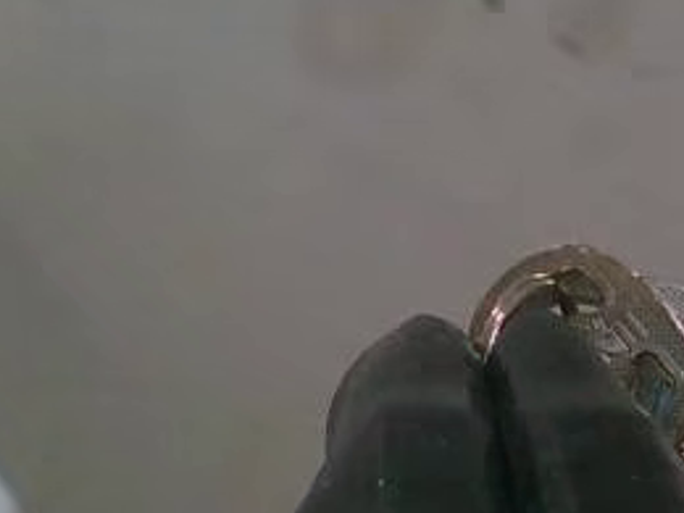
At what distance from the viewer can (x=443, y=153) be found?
1.101 ft

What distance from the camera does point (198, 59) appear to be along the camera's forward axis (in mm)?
449

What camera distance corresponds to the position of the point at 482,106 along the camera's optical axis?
0.319 m

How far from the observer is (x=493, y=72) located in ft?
1.028

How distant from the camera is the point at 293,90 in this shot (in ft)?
1.297

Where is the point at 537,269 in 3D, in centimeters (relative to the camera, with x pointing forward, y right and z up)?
(11.0, 2.0, -0.1)

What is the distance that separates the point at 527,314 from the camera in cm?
9.6

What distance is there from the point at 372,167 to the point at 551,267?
25.6 cm

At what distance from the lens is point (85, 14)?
1.758ft

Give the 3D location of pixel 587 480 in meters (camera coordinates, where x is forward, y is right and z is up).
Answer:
(0.067, 0.016, -0.014)

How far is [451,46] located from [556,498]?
10.73 inches

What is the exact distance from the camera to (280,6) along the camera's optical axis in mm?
396

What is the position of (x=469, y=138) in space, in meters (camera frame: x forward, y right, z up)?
(0.325, 0.039, 0.036)

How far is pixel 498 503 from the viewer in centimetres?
6.9
